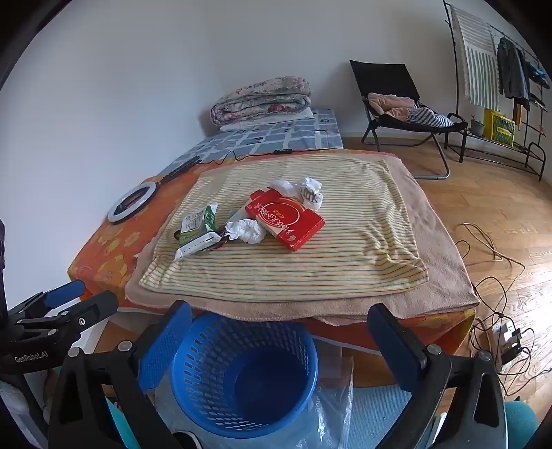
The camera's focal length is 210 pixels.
Operator: Would the gripper need to open less wide for the white tissue @ x=248, y=229 than for the red box @ x=284, y=217?
Robot: yes
Operator: Which one would be too big for the other's tight-fitting case, the red box @ x=284, y=217 or the white tissue @ x=248, y=229?
Robot: the red box
